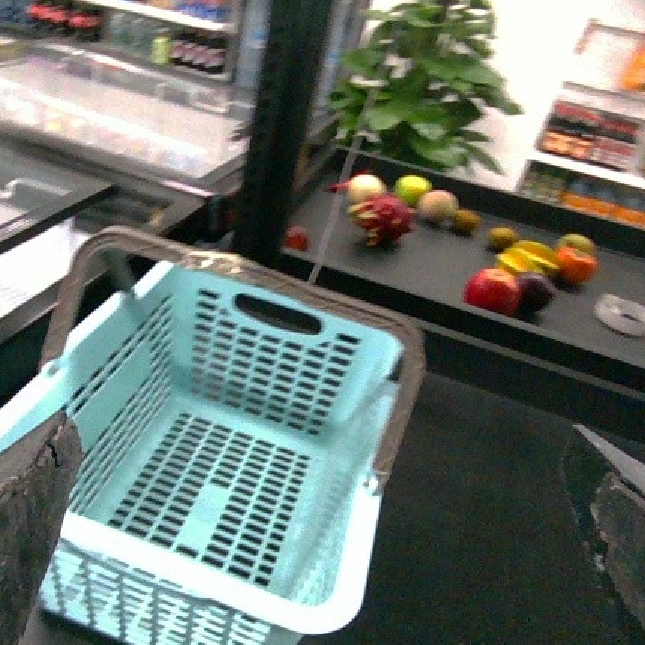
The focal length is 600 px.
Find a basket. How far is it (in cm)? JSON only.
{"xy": [237, 398], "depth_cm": 74.4}
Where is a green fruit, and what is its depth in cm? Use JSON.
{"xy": [411, 188], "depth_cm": 149.2}
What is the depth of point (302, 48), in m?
0.822
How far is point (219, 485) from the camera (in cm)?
66.3
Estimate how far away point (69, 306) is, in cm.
47.2
